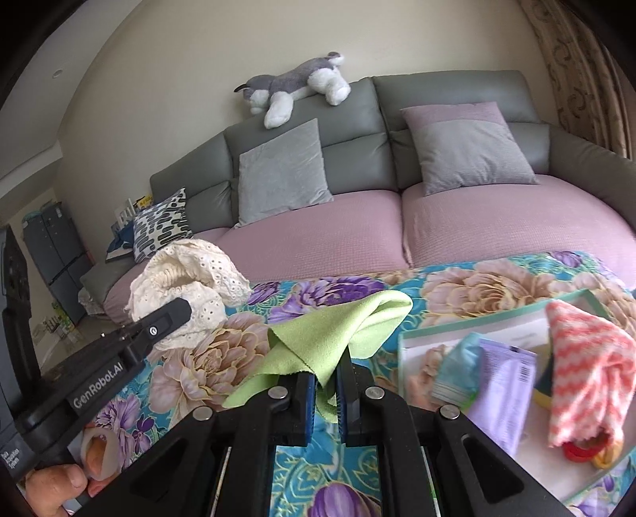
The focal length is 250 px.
Along the camera's viewing axis, the surface at (419, 386) is 19.8 centimetres out.
Seen from the camera, the green cloth at pixel (337, 338) lies at a depth of 10.1 centimetres.
Out of the surface at (471, 198) and the surface at (171, 305), closest to the camera is the surface at (171, 305).
The camera sees the surface at (504, 171) at a depth of 53.6 centimetres.
In camera coordinates, the surface at (517, 362) has a depth of 14.3 centimetres.
